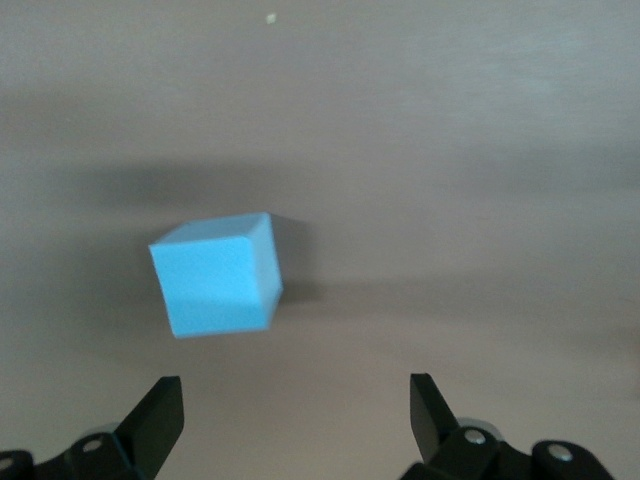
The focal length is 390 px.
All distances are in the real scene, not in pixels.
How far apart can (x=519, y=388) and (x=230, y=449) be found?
9.69 inches

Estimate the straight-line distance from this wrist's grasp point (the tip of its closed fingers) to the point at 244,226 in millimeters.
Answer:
104

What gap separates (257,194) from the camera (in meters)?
0.269

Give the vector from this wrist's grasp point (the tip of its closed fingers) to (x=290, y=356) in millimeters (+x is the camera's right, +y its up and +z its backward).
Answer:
(-14, -31, -141)

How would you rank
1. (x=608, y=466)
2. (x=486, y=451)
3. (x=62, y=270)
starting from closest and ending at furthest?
(x=486, y=451) < (x=62, y=270) < (x=608, y=466)

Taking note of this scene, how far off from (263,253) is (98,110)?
0.149m

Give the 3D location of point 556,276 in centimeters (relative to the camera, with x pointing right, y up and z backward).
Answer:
(16.8, -2.5, -27.6)

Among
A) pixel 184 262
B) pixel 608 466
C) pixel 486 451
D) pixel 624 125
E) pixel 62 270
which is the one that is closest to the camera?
pixel 486 451

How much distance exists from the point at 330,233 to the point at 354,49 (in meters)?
0.120

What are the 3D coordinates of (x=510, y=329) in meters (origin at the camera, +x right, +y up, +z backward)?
(0.141, -0.066, -0.289)

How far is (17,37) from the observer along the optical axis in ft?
0.796

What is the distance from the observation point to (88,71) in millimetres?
250

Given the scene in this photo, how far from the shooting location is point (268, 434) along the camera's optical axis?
0.328 metres

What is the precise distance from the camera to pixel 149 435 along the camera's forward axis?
0.395 ft

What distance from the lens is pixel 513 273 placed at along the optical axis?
0.907 ft

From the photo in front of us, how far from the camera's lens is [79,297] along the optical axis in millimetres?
297

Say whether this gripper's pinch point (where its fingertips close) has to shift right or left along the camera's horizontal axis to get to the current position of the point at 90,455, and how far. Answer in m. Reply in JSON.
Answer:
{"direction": "left", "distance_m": 0.049}

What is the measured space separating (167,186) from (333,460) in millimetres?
264

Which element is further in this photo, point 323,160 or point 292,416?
point 292,416

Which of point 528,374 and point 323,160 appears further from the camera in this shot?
point 528,374

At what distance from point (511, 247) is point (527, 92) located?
103 millimetres

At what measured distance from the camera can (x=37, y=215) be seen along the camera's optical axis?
0.908ft

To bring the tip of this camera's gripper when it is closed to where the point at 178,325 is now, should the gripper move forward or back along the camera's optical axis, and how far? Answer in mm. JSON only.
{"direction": "forward", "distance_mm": 56}

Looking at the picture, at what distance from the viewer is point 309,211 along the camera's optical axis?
0.271 metres

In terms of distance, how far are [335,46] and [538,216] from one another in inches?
6.95

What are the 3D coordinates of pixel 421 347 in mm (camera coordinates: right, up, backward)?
(76, -81, -297)

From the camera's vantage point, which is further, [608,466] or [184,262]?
[608,466]
